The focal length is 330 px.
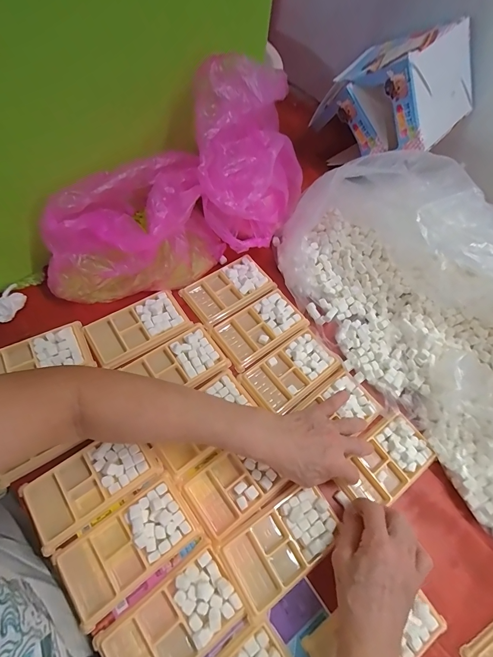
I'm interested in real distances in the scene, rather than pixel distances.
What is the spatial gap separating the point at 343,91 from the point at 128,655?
0.833 meters

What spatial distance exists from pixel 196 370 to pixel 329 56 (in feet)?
2.520

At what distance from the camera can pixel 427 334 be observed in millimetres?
489

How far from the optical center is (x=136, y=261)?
47.2 cm

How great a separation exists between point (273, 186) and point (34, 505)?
50.0 centimetres

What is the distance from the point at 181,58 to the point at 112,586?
0.574 meters

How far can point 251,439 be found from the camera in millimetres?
342

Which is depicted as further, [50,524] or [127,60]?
[50,524]

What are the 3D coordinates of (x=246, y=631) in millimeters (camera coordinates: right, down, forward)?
(0, 303, 331)

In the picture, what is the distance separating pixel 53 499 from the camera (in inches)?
14.66

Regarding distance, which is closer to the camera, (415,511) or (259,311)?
(415,511)

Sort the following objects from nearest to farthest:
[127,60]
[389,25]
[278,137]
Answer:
[127,60] → [278,137] → [389,25]

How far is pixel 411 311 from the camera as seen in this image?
1.687 ft

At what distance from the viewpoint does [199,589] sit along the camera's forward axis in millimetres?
335

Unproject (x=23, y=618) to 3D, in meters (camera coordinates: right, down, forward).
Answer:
(-0.156, 0.203, 0.231)

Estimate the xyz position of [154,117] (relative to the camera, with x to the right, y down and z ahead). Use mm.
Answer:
(-125, -287, 449)

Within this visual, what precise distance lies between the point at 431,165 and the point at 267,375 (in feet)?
1.194

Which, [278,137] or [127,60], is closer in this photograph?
[127,60]

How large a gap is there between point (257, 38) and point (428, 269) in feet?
1.481

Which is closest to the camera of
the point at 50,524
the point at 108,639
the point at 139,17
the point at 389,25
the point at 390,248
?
the point at 139,17

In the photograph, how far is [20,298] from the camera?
0.477 meters

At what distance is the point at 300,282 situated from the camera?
52.8 centimetres

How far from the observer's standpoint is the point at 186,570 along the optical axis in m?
0.347
